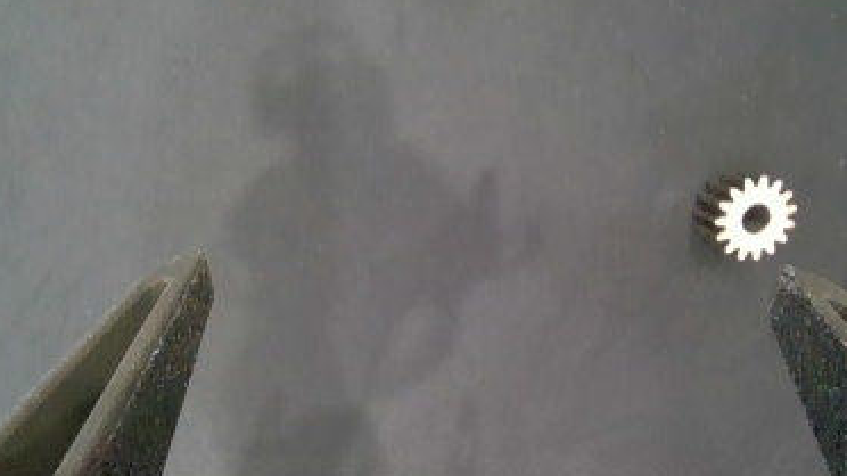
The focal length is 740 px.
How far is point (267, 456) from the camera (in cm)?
40.2
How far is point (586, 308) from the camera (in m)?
0.391
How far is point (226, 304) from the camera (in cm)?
37.2
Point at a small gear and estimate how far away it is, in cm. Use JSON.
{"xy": [745, 206], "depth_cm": 35.7}
